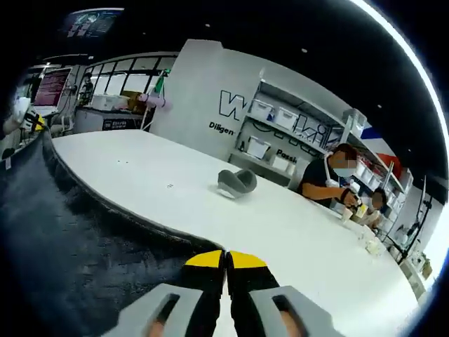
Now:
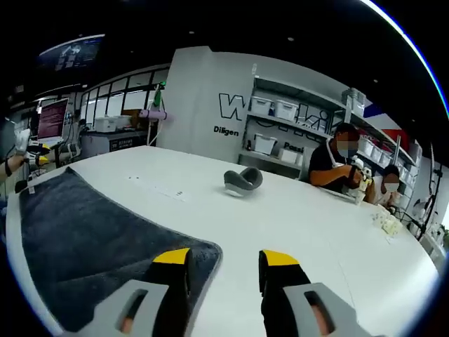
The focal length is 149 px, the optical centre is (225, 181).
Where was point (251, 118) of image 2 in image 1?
[249, 120]
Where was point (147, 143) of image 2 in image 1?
[141, 128]
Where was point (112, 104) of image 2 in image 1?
[113, 83]
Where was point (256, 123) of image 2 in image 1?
[252, 126]
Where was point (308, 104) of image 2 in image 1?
[307, 116]
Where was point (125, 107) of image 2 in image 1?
[126, 88]
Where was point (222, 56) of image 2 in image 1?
[232, 54]
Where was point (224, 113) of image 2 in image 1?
[223, 110]
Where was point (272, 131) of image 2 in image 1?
[267, 136]
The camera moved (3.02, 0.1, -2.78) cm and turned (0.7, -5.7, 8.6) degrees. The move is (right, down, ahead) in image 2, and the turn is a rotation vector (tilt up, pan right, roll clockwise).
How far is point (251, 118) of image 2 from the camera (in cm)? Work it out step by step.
In image 1: (249, 120)
Lens distortion: too large to triangulate
Depth ≈ 235.0 cm
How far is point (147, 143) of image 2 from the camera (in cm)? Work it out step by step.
In image 1: (141, 128)
Lens distortion: too large to triangulate
Depth ≈ 239.0 cm
